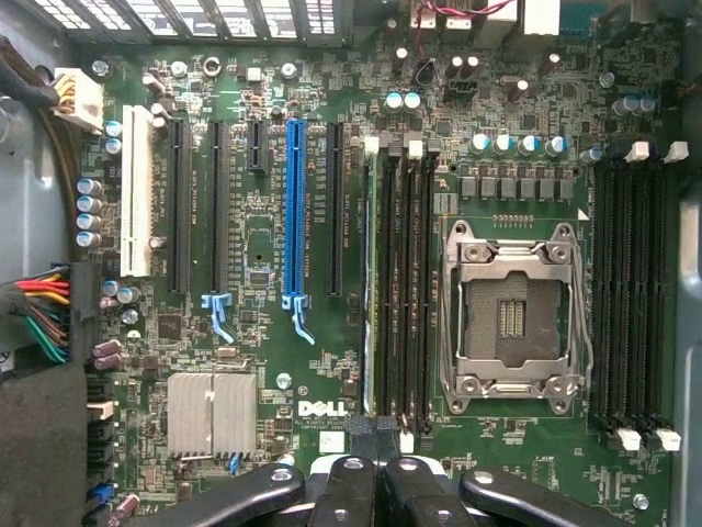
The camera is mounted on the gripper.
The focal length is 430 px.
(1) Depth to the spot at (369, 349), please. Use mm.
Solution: 226 millimeters
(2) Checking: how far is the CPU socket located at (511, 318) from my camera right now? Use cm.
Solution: 23.4 centimeters
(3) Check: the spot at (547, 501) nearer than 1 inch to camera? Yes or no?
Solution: no
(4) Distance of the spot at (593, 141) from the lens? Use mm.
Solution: 234 millimeters
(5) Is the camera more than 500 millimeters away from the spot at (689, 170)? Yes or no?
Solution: no
